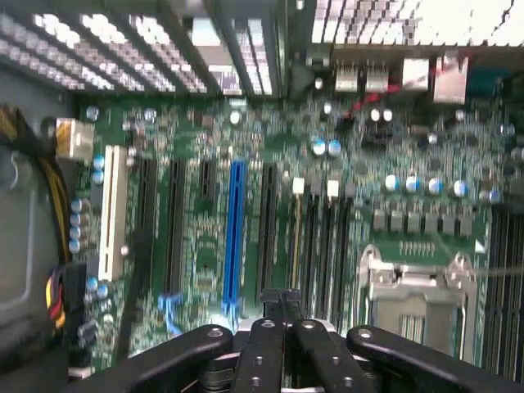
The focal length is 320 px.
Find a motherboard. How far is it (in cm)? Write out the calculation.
Pixel: (246, 164)
Edges: (71, 234), (489, 232)
Apparent span = sqrt((489 - 71)^2 + (234 - 232)^2) = 418 px
Physical span ≈ 27.3 cm
Depth = focal length * physical span / apparent span = 320 * 27.3 / 418 = 20.9 cm
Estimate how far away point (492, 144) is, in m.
0.20
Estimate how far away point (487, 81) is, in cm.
19.4
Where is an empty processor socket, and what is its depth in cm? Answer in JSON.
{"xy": [417, 295], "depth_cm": 20.2}
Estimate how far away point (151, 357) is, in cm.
8.6
